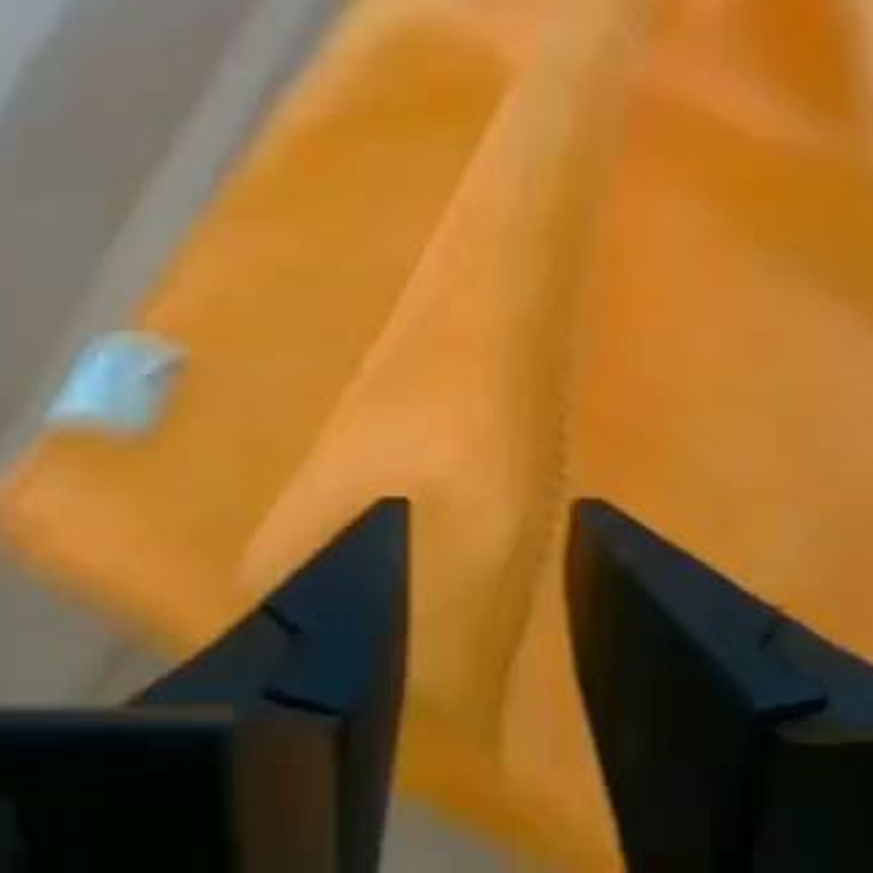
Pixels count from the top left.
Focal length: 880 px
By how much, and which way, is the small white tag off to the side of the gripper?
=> Left: 7.4 centimeters.
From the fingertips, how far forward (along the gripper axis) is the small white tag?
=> 8.1 centimeters.
